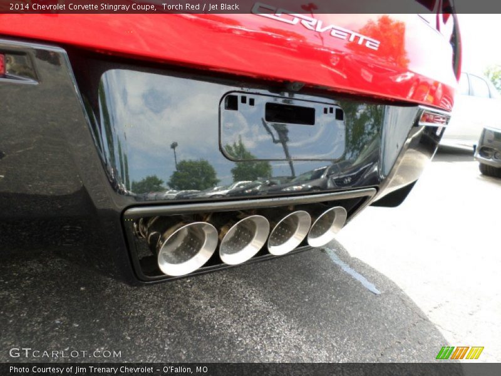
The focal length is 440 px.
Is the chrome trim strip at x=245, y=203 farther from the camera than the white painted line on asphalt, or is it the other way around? The white painted line on asphalt.
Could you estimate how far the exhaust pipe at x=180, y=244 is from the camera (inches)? ~36.3 inches.
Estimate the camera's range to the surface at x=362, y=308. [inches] ~55.6 inches.
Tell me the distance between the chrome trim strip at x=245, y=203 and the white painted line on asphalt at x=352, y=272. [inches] ~35.5 inches.
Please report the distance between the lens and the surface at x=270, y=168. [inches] ~35.1 inches.
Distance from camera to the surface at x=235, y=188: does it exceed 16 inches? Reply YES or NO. YES.
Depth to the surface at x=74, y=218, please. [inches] ~30.9 inches.
